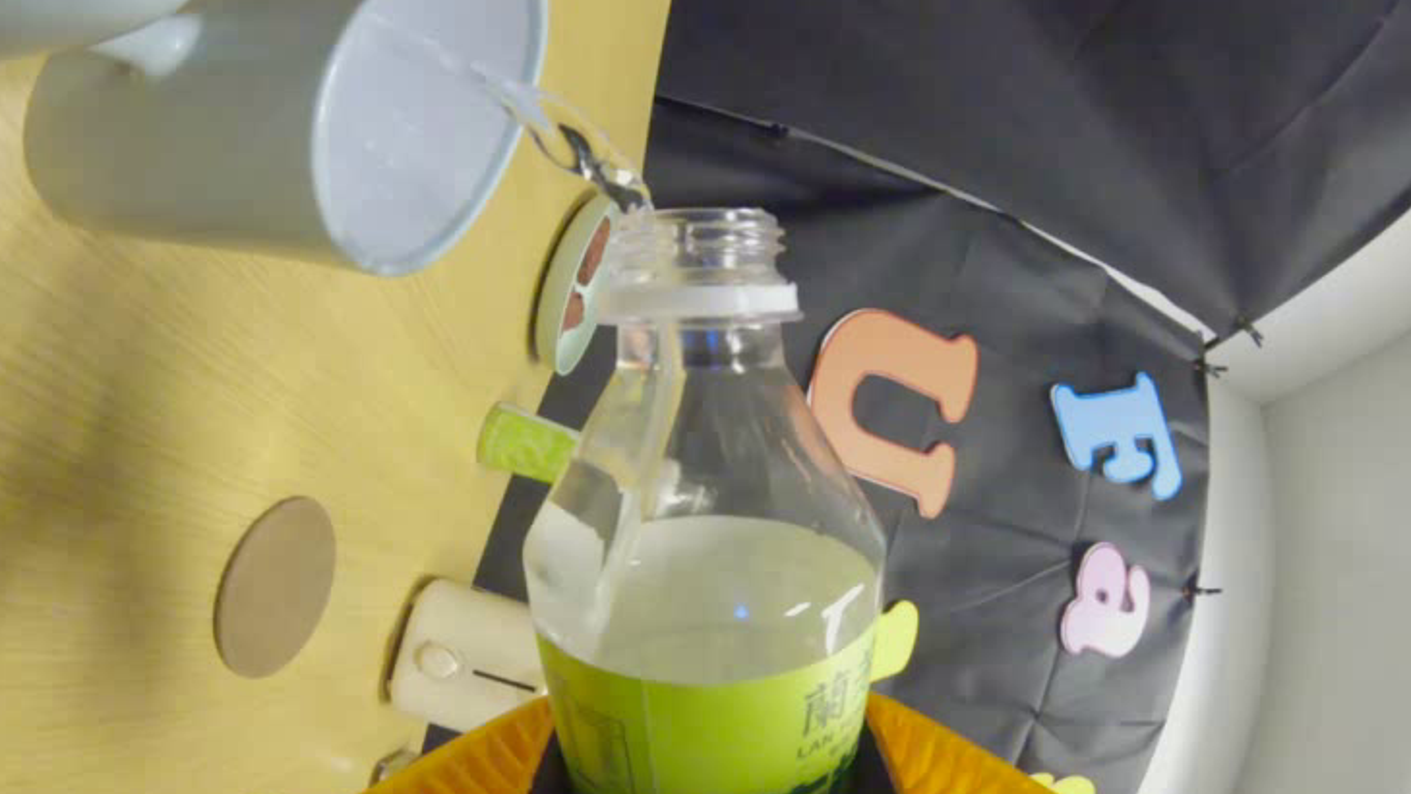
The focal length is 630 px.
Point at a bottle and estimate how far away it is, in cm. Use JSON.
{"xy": [707, 541], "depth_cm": 9.5}
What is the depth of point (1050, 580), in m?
0.965
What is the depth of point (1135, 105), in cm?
71.5
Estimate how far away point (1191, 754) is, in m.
0.981
